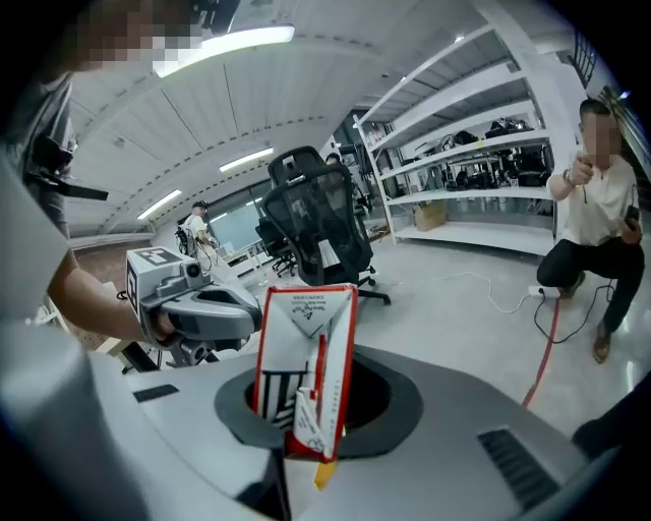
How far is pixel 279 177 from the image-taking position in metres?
0.759

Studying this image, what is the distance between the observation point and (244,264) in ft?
14.624

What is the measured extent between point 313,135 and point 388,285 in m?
4.121

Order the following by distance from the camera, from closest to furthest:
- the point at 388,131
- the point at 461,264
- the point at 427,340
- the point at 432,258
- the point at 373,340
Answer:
1. the point at 427,340
2. the point at 373,340
3. the point at 461,264
4. the point at 432,258
5. the point at 388,131

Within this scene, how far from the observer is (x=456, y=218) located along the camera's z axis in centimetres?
174.9

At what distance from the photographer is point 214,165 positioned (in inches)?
105.08

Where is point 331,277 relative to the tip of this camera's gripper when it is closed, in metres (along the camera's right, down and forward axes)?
(0.054, 0.006, 0.849)

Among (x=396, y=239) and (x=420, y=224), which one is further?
(x=396, y=239)

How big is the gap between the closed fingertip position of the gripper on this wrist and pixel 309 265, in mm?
928

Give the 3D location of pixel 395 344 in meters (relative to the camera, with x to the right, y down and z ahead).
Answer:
(0.425, 0.453, 0.807)

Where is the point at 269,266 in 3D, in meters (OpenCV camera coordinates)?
(-1.604, -0.056, 4.374)

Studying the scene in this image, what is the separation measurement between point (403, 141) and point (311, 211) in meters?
1.955

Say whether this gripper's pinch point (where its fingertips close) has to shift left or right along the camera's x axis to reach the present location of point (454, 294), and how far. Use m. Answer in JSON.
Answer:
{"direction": "right", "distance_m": 0.969}

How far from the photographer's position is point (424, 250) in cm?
169.6

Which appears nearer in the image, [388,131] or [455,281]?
[455,281]

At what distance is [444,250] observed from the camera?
59.38 inches

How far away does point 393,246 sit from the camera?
7.247 feet

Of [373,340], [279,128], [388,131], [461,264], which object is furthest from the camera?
[279,128]

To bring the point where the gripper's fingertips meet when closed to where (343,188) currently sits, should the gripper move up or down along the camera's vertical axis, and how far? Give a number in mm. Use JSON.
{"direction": "up", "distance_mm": 485}

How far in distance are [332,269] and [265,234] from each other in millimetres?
2313

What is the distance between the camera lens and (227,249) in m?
2.584

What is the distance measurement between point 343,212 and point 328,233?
0.154 meters

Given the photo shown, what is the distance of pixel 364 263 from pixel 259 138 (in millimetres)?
3508

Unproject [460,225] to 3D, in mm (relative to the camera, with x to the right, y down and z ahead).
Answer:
(1718, -537, 1514)

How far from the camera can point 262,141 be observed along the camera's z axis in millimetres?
2687

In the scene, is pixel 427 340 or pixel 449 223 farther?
pixel 449 223

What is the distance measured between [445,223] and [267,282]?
3.181 m
